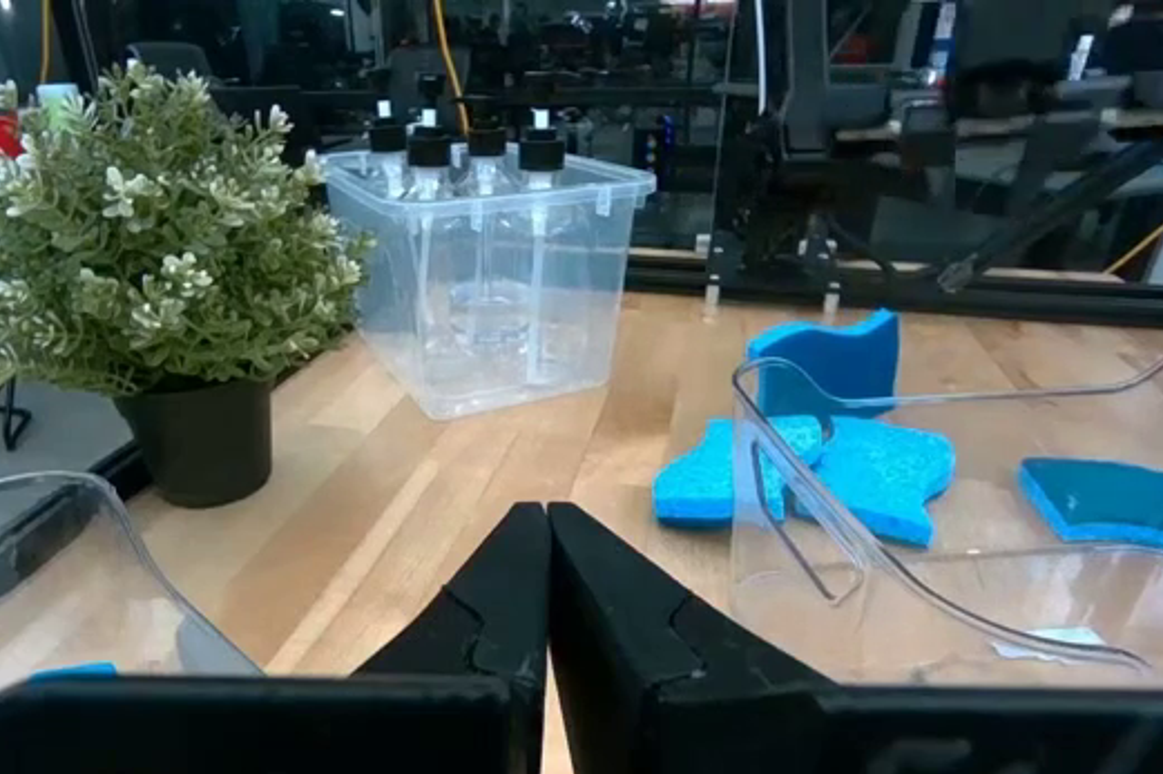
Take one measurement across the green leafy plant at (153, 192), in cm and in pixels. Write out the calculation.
Physical span ≈ 14.6 cm
Endpoints: (137, 393), (163, 78)
Apparent span = √((163 − 137)² + (393 − 78)²) = 316 px
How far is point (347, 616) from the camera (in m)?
0.326
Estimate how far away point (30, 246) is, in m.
0.298
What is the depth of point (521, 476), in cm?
42.8
